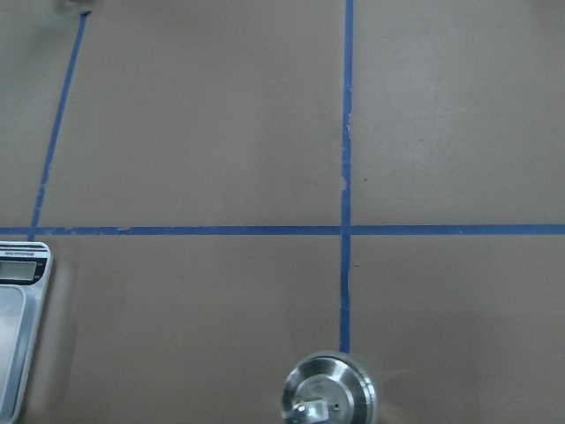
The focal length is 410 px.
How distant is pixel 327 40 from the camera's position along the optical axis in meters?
0.515

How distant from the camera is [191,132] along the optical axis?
51.5cm

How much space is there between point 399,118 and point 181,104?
27.5cm

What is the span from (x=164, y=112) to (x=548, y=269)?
0.468 metres

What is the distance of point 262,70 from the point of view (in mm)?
522

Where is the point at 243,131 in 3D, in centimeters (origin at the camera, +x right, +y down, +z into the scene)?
(-4.9, -9.7, 49.9)

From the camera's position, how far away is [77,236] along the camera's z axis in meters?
0.502

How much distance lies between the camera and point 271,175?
1.549 ft

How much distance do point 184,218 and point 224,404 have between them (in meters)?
0.205

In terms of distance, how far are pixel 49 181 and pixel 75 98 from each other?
4.94 inches

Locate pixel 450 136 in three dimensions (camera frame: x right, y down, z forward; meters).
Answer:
(0.181, -0.080, 0.442)

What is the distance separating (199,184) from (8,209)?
0.269 m

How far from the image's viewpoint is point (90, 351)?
0.451 m

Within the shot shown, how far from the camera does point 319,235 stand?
1.437 ft

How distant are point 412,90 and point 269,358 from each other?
13.13 inches

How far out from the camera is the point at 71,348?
45.7 centimetres

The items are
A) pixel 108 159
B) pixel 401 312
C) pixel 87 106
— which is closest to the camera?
pixel 401 312

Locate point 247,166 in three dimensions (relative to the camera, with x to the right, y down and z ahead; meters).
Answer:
(-0.043, -0.052, 0.482)

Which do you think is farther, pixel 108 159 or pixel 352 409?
pixel 108 159

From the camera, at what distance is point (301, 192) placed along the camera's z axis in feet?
1.503

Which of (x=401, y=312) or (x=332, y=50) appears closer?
(x=401, y=312)

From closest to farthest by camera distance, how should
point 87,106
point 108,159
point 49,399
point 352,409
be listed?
point 352,409
point 49,399
point 108,159
point 87,106

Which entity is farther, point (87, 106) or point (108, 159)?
point (87, 106)
